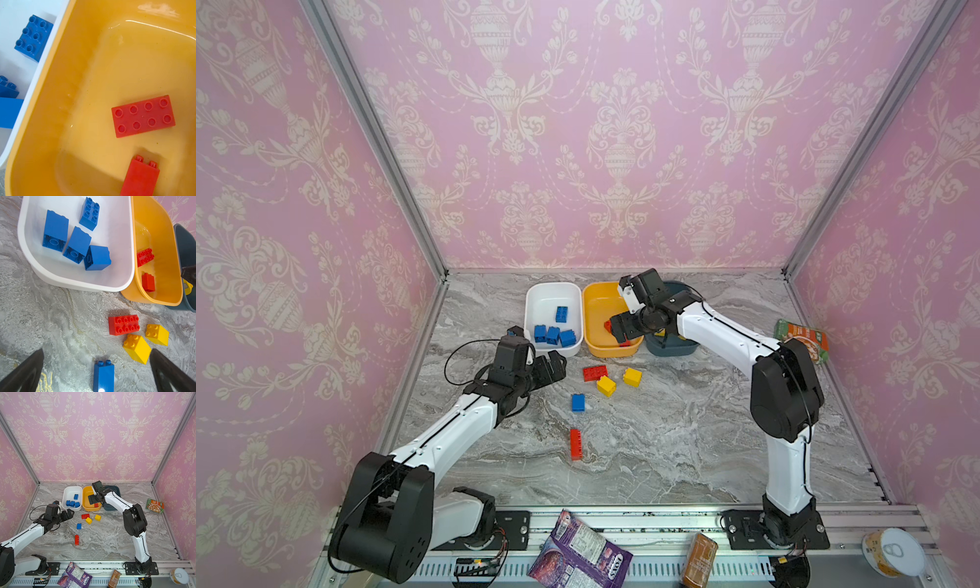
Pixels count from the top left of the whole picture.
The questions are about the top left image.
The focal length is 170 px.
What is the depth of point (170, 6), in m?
0.18
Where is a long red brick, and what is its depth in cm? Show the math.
Position in the image: (143, 116)
Edge pixels: (114, 123), (172, 110)
Apparent size = sqrt((172 - 114)**2 + (123 - 110)**2) = 59 px
Physical size ~ 6.3 cm
Depth = focal length * physical size / apparent size = 170 * 6.3 / 59 = 18.2 cm
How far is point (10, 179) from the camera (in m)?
0.14
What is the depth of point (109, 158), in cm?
19.9
